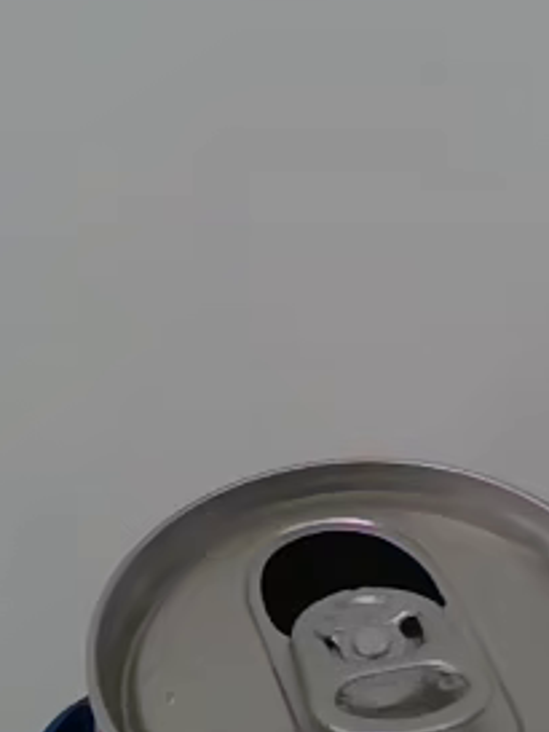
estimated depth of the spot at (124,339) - 10 inches.
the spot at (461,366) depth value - 10 inches.
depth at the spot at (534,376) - 9 inches.
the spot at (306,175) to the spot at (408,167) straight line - 1 inch.
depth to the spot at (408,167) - 9 inches.
